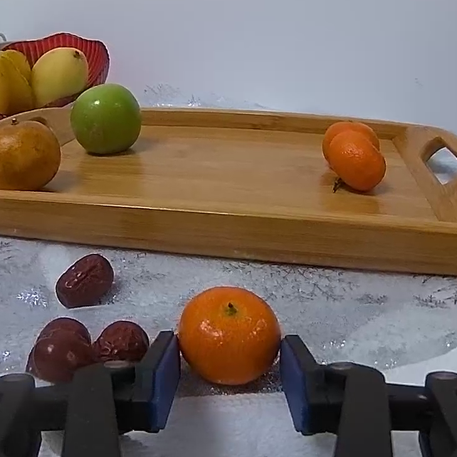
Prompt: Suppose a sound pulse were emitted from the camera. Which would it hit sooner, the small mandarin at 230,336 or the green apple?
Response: the small mandarin

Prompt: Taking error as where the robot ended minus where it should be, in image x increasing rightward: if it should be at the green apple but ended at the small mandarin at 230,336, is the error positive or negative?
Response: positive

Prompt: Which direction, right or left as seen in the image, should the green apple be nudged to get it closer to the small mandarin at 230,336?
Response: right

